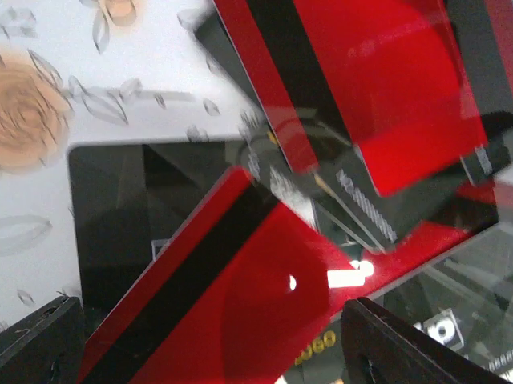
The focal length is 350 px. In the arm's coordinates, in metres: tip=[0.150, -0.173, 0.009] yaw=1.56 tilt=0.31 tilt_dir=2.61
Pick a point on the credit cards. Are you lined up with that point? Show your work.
Credit cards: at (243, 304)
Going straight down, the gripper lands at: (211, 306)
Offset right in the picture ≈ 0.010 m
Offset up in the picture ≈ -0.001 m
Picture right, in the arm's axes = (cos(yaw), sin(yaw)) = (cos(1.56), sin(1.56)) = (0.011, 1.000)
Picture up, in the arm's axes = (-sin(yaw), cos(yaw)) = (-1.000, 0.011)
Move = offset right × picture right + offset up × picture up = 0.010 × (0.011, 1.000) + (-0.001) × (-1.000, 0.011) = (0.001, 0.010) m
Target = tip + move = (0.150, -0.173) + (0.001, 0.010) = (0.151, -0.163) m
Distance to move = √(0.001² + 0.010²) = 0.010 m
Lined up (within 0.02 m)? 0.010 < 0.02, so yes
